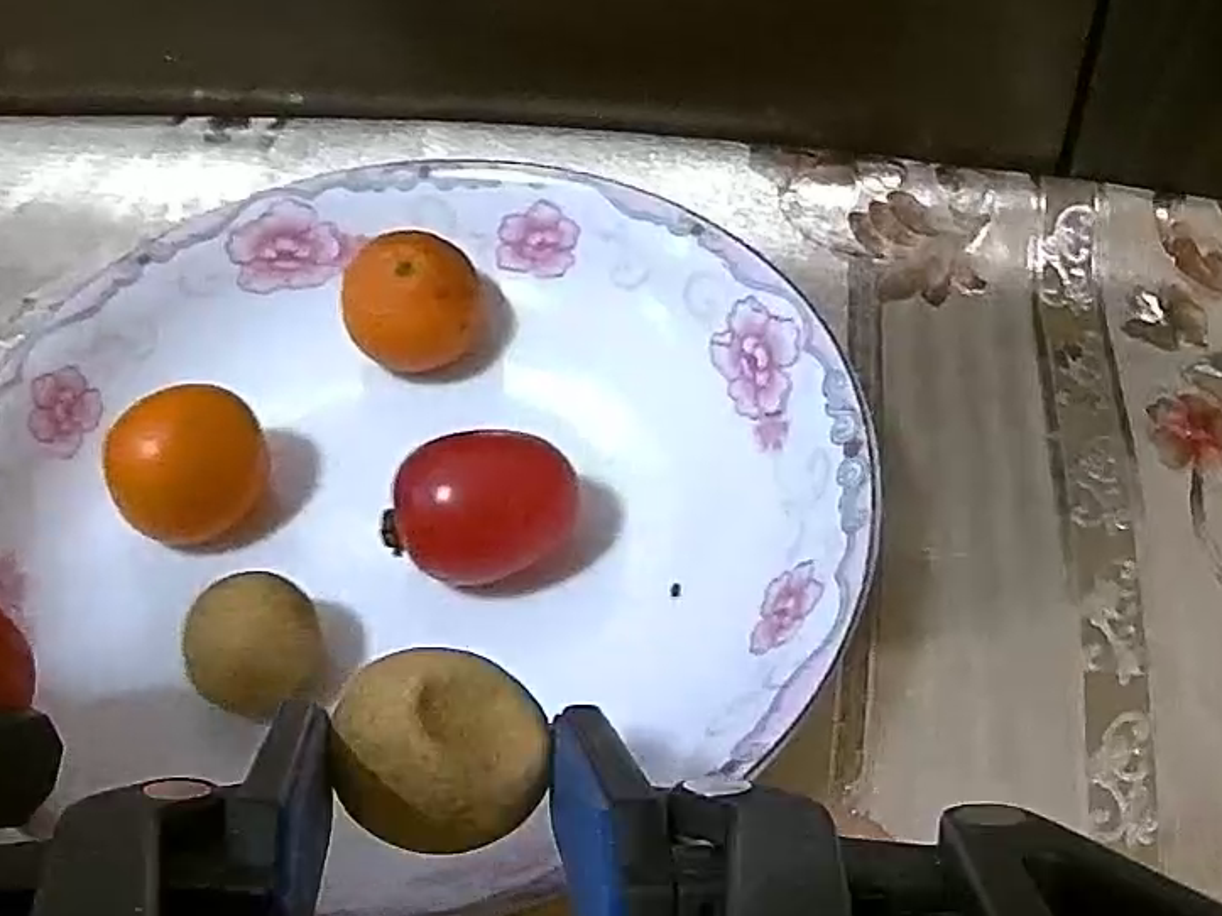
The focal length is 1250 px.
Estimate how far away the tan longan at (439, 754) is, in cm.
14.6
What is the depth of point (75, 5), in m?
0.333
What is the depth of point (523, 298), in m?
0.280
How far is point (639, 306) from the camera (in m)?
0.267
